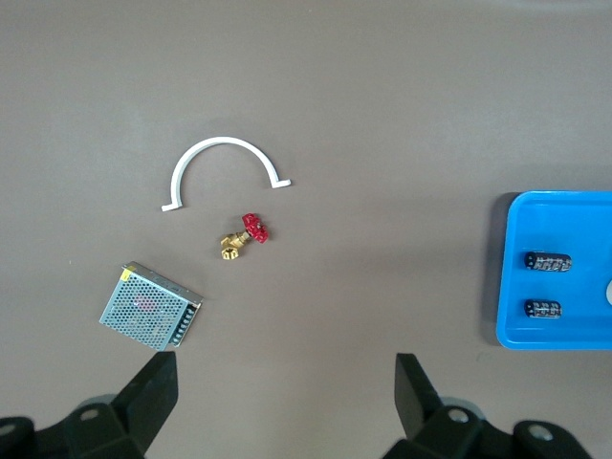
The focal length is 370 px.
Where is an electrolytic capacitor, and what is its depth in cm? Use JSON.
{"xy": [536, 260], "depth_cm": 58.4}
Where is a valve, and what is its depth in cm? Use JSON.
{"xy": [255, 229], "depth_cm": 55.3}
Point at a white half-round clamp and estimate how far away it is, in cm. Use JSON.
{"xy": [215, 141], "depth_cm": 56.0}
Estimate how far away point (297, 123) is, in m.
0.57
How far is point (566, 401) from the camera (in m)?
0.66
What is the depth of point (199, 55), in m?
0.55
